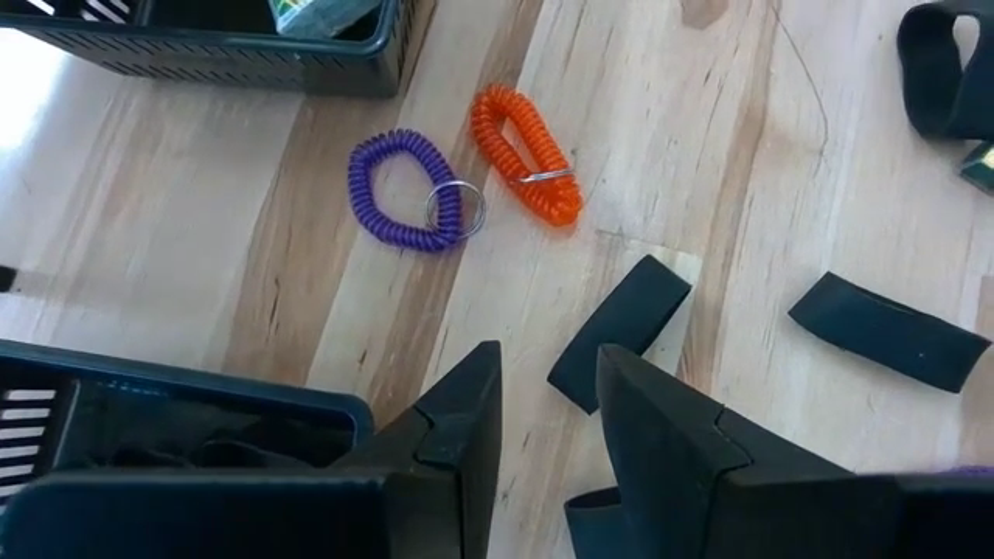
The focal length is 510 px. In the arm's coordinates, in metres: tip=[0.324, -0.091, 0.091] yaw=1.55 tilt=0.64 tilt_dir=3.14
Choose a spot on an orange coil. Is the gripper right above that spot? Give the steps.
Orange coil: at (550, 196)
Spot straight below the gripper: (532, 397)
Offset right in the picture ≈ 0.008 m
Offset up in the picture ≈ 0.070 m
Picture right, in the arm's axes = (cos(yaw), sin(yaw)) = (cos(1.55), sin(1.55)) = (0.021, 1.000)
Picture up, in the arm's axes = (-sin(yaw), cos(yaw)) = (-1.000, 0.021)
Move = offset right × picture right + offset up × picture up = 0.008 × (0.021, 1.000) + 0.070 × (-1.000, 0.021) = (-0.070, 0.009) m
New position = tip + move = (0.324, -0.091) + (-0.070, 0.009) = (0.254, -0.082) m
Distance to move = √((-0.070)² + 0.009²) = 0.071 m
Lined up (within 0.02 m)? 0.071 ≥ 0.02, so no
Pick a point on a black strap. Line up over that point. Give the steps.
Black strap: at (948, 90)
Spot straight below the gripper: (532, 397)
Offset right in the picture ≈ 0.148 m
Offset up in the picture ≈ 0.102 m
Picture right, in the arm's axes = (cos(yaw), sin(yaw)) = (cos(1.55), sin(1.55)) = (0.021, 1.000)
Picture up, in the arm's axes = (-sin(yaw), cos(yaw)) = (-1.000, 0.021)
Move = offset right × picture right + offset up × picture up = 0.148 × (0.021, 1.000) + 0.102 × (-1.000, 0.021) = (-0.099, 0.150) m
New position = tip + move = (0.324, -0.091) + (-0.099, 0.150) = (0.225, 0.059) m
Distance to move = √((-0.099)² + 0.150²) = 0.180 m
Lined up before the move (within 0.02 m)? 0.180 ≥ 0.02, so no
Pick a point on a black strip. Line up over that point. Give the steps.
Black strip: at (878, 328)
Spot straight below the gripper: (532, 397)
Offset right in the picture ≈ 0.112 m
Offset up in the picture ≈ 0.018 m
Picture right, in the arm's axes = (cos(yaw), sin(yaw)) = (cos(1.55), sin(1.55)) = (0.021, 1.000)
Picture up, in the arm's axes = (-sin(yaw), cos(yaw)) = (-1.000, 0.021)
Move = offset right × picture right + offset up × picture up = 0.112 × (0.021, 1.000) + 0.018 × (-1.000, 0.021) = (-0.016, 0.112) m
New position = tip + move = (0.324, -0.091) + (-0.016, 0.112) = (0.308, 0.021) m
Distance to move = √((-0.016)² + 0.112²) = 0.113 m
Lined up before the move (within 0.02 m)? 0.113 ≥ 0.02, so no
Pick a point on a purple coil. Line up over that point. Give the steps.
Purple coil: at (395, 142)
Spot straight below the gripper: (532, 397)
Offset right in the picture ≈ -0.053 m
Offset up in the picture ≈ 0.099 m
Picture right, in the arm's axes = (cos(yaw), sin(yaw)) = (cos(1.55), sin(1.55)) = (0.021, 1.000)
Picture up, in the arm's axes = (-sin(yaw), cos(yaw)) = (-1.000, 0.021)
Move = offset right × picture right + offset up × picture up = -0.053 × (0.021, 1.000) + 0.099 × (-1.000, 0.021) = (-0.100, -0.051) m
New position = tip + move = (0.324, -0.091) + (-0.100, -0.051) = (0.224, -0.142) m
Distance to move = √((-0.100)² + (-0.051)²) = 0.112 m
Lined up before the move (within 0.02 m)? 0.112 ≥ 0.02, so no
